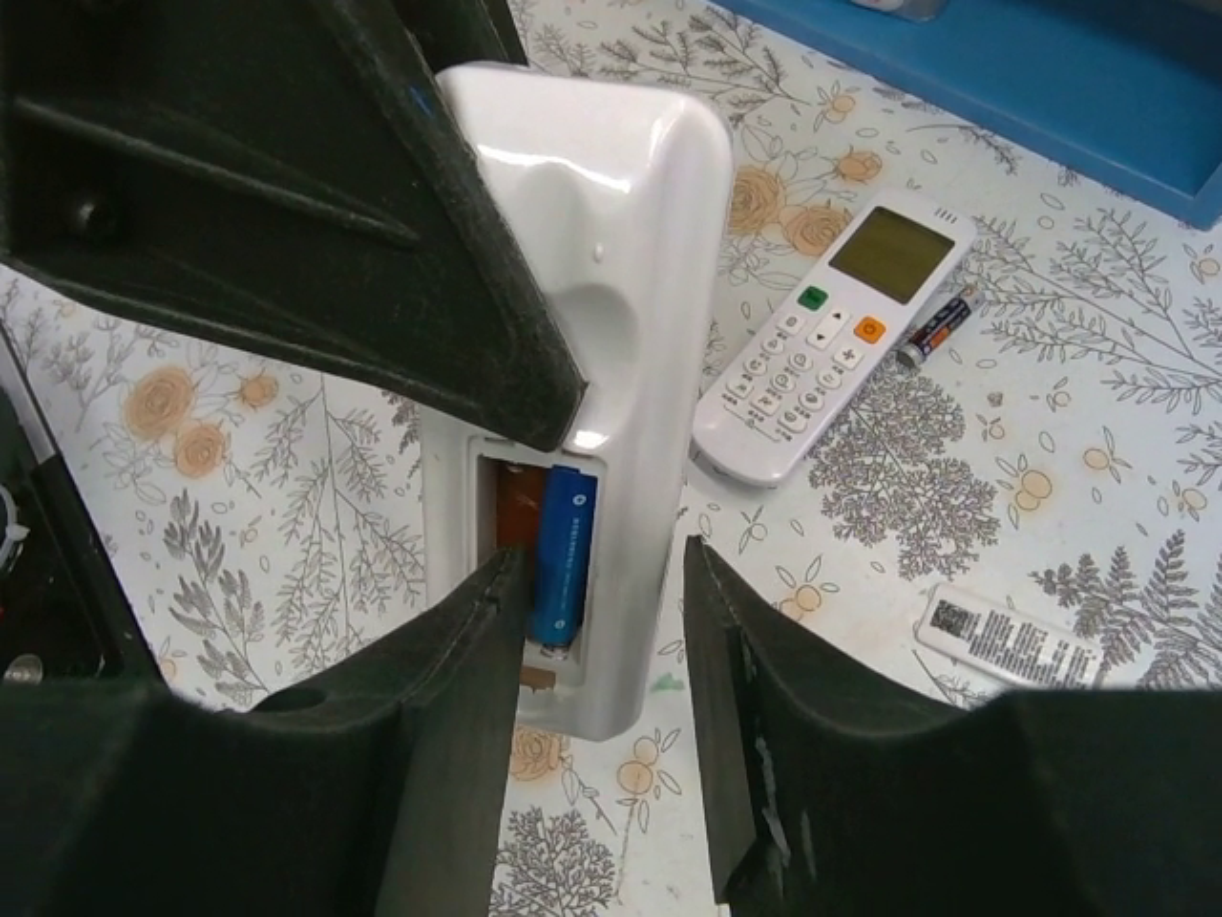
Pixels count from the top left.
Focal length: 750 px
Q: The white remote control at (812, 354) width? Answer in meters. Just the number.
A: 0.045
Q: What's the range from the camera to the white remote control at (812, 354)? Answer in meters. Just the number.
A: 0.291
